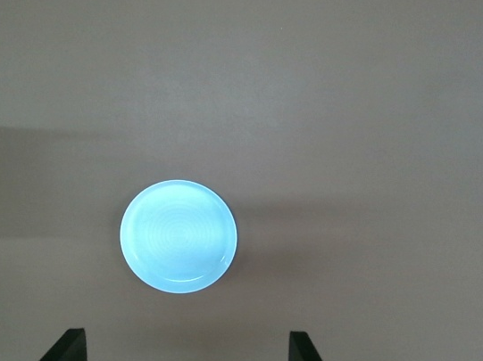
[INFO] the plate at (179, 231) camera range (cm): 56.1
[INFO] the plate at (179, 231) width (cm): 18.7
